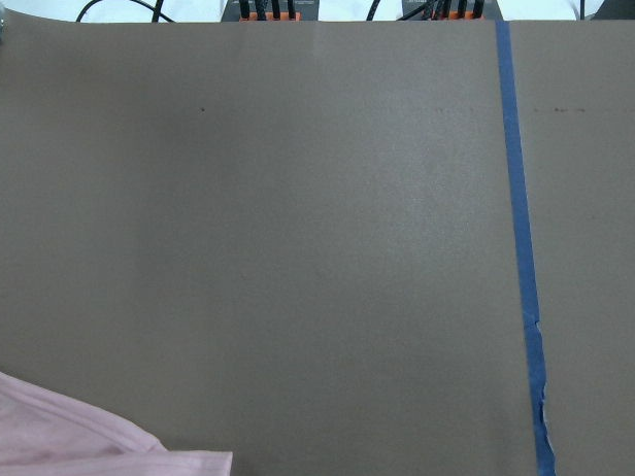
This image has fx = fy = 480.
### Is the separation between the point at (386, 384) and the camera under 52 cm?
Yep.

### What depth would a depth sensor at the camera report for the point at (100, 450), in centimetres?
26.7

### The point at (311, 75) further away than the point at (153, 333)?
Yep.

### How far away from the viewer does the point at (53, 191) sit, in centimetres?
32.3

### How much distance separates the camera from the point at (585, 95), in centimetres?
33.1

